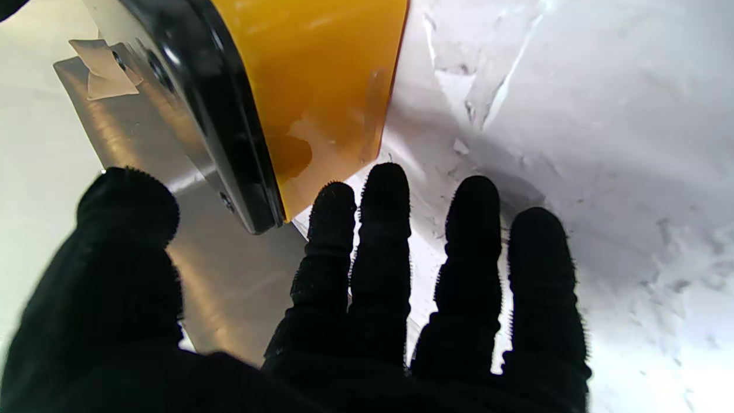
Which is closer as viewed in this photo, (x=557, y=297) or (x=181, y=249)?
(x=557, y=297)

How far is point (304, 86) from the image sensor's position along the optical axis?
0.100m

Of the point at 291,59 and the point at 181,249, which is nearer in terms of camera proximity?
the point at 291,59

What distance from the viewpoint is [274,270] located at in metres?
0.436

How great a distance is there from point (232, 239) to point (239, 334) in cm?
13.1

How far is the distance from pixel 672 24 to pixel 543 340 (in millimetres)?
76

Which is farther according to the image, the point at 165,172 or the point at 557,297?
the point at 165,172

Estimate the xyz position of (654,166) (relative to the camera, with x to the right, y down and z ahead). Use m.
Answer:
(0.070, -0.010, 0.078)

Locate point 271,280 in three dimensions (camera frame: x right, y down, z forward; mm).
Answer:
(-129, 99, 428)

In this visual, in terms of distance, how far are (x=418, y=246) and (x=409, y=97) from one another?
0.312 ft

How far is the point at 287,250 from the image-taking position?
1.491 ft

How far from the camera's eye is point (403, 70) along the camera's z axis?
12.6cm

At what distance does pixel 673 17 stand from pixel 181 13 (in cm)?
10.1

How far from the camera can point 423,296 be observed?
0.230m

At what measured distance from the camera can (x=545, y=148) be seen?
97 millimetres

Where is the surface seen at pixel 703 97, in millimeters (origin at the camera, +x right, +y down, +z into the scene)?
(68, -22, 65)

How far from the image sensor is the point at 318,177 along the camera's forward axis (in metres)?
0.140

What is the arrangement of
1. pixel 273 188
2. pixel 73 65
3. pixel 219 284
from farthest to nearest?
pixel 73 65
pixel 219 284
pixel 273 188

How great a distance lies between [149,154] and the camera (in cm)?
50.9

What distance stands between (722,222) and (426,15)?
9.6 cm

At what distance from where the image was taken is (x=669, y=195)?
0.079 metres

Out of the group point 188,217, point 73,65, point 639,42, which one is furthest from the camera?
point 73,65

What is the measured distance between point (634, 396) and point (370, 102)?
0.506 feet
